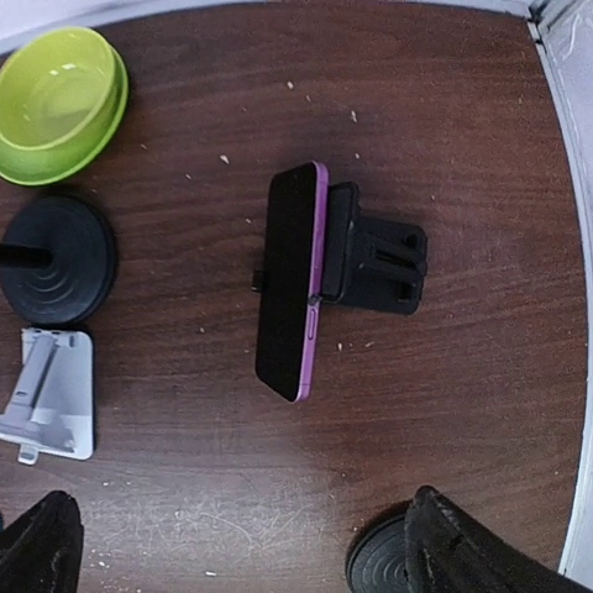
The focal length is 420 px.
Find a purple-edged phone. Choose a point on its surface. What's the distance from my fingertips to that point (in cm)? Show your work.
Where the fingertips would meet: at (241, 517), depth ≈ 9.2 cm
Purple-edged phone: at (298, 190), depth ≈ 25.1 cm
Forward = object depth − fingertip depth = 25.1 − 9.2 = 15.9 cm
Right of the fingertips ≈ 3.7 cm
Down from the fingertips ≈ -11.7 cm
Straight-line distance = √(forward² + right² + down²) = √(15.9² + 3.7² + (-11.7)²) = 20.1 cm
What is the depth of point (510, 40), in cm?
30.4
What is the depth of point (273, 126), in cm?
32.1
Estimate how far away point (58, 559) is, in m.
0.080
